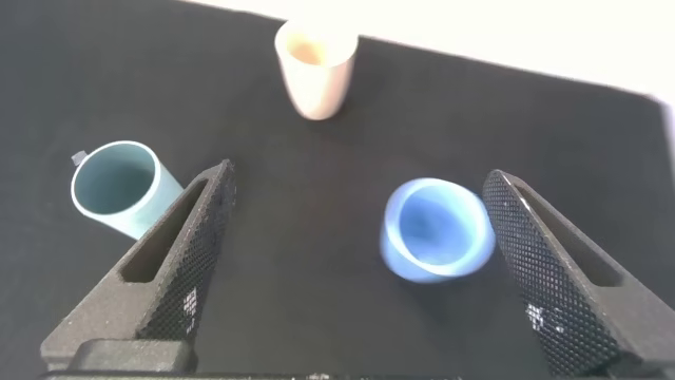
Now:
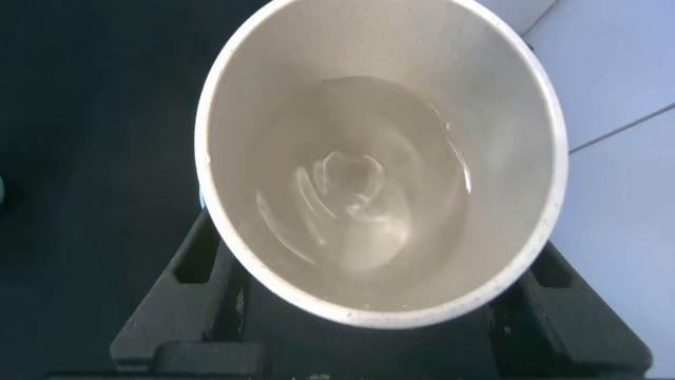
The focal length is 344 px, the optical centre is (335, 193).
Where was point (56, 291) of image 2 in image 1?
[229, 309]
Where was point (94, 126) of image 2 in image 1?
[264, 163]
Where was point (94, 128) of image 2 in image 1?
[264, 165]
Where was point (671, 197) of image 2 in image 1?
out of view
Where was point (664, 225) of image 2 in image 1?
out of view
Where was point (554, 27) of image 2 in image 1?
out of view
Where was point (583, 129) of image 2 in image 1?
out of view
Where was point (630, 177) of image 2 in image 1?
out of view
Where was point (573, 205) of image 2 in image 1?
out of view
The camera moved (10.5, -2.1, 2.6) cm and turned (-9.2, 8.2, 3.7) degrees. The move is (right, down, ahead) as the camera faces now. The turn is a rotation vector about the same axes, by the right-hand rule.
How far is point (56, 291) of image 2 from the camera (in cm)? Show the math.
Same point in image 1: (229, 309)
Lens distortion: small
Without the rotation = (229, 309) rotated by (9.2, -8.2, -3.7) degrees = (184, 263)
Disparity in x = 184 − 56 = 128 px
Pixels from centre = 184 − 335 = -151 px
Depth = (focal length × move right − pixels from centre × move ahead) ÷ disparity = (344 × 10.5 − (-151) × 2.6) ÷ 128 = (3612 − (-392.6)) ÷ 128 = 4004.6 ÷ 128 = 31.3 cm
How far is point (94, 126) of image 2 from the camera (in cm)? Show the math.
Same point in image 1: (264, 163)
Lens distortion: small
Without the rotation = (264, 163) rotated by (9.2, -8.2, -3.7) degrees = (204, 110)
Disparity in x = 204 − 94 = 110 px
Pixels from centre = 204 − 335 = -131 px
Depth = (focal length × move right − pixels from centre × move ahead) ÷ disparity = (344 × 10.5 − (-131) × 2.6) ÷ 110 = (3612 − (-340.6)) ÷ 110 = 3952.6 ÷ 110 = 35.9 cm
